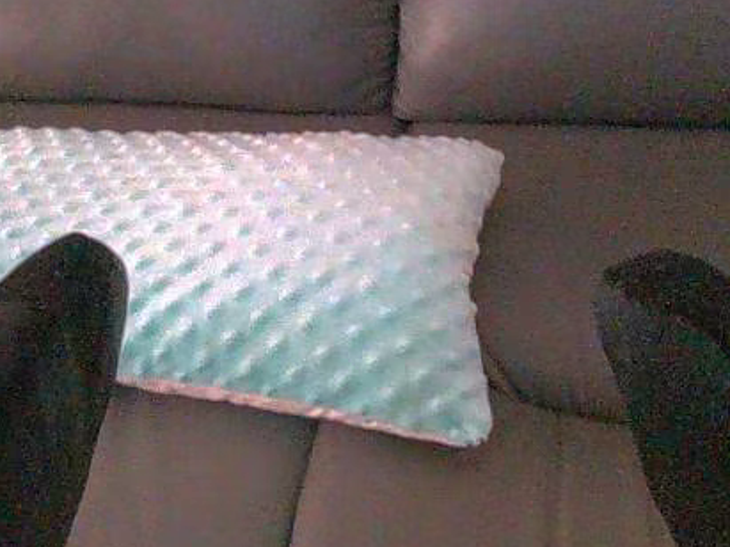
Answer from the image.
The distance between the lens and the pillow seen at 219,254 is 16.7 inches.
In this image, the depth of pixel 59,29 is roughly 28.7 inches.
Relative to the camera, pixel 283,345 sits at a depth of 15.8 inches.
